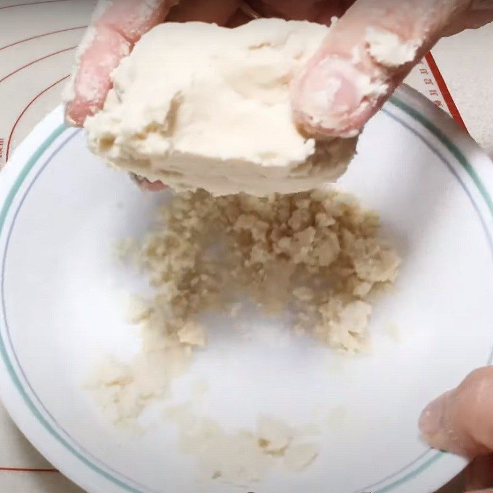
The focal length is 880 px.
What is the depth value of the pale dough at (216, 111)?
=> 29.4 cm
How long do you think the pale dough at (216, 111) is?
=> 8.5 cm
